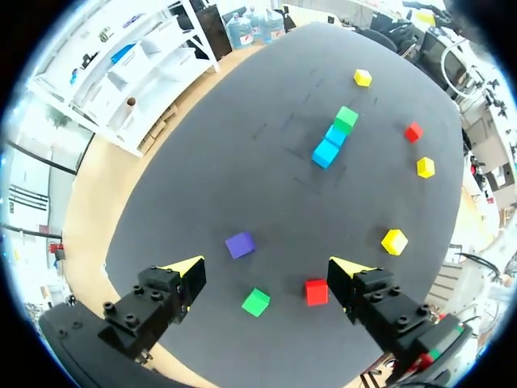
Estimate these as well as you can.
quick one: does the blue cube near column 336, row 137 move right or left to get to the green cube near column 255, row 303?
Left
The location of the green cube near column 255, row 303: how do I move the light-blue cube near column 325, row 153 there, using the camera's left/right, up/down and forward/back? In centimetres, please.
Left by 10.7 cm, then down by 22.3 cm, then back by 2.9 cm
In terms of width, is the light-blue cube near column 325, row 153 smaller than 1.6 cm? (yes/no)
No
